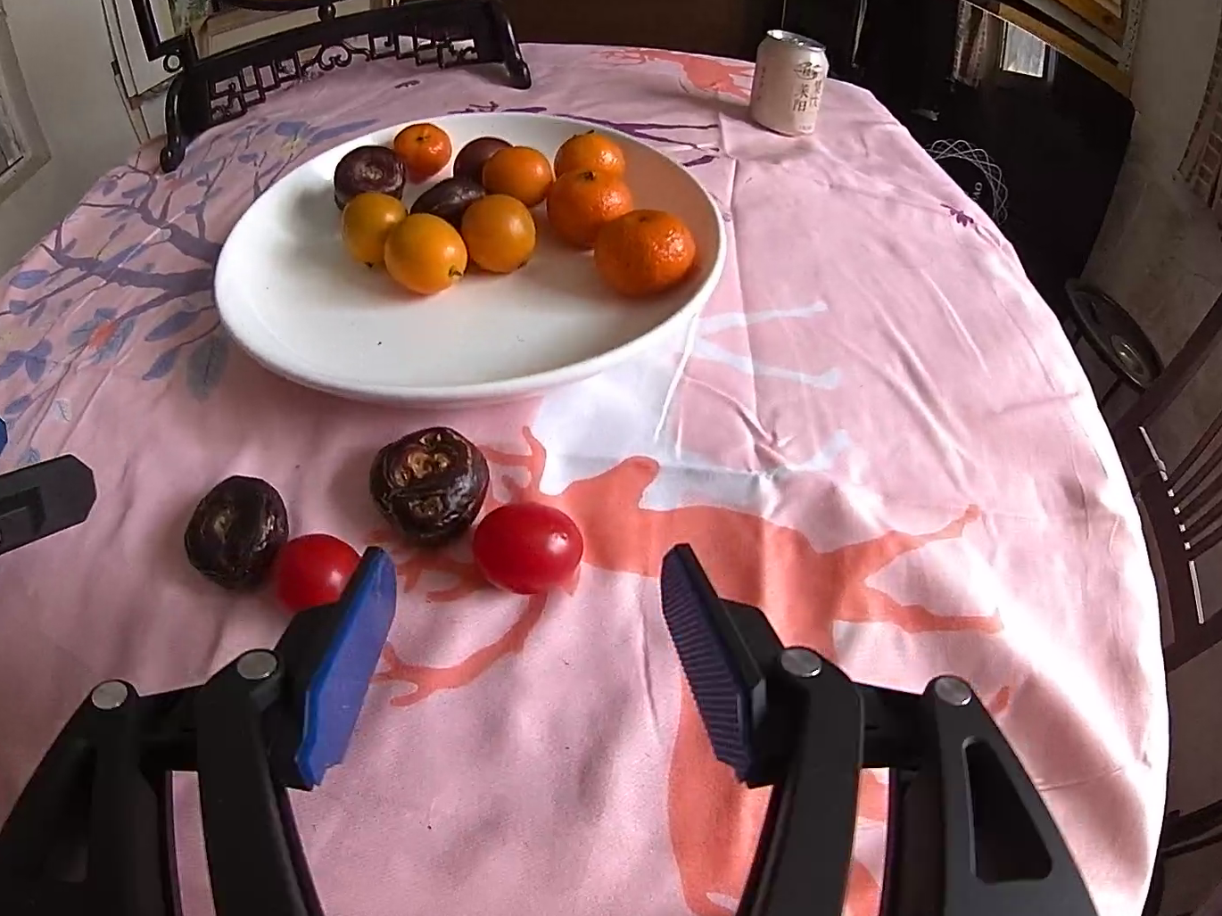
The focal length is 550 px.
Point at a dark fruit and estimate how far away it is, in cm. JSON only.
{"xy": [428, 476], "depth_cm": 17.8}
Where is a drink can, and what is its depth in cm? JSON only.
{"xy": [789, 78], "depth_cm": 36.3}
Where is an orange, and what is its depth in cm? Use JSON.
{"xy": [646, 251], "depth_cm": 22.5}
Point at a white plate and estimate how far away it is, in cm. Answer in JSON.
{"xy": [324, 319], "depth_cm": 24.8}
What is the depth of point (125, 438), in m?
0.216
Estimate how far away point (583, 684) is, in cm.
15.3
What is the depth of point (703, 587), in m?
0.096
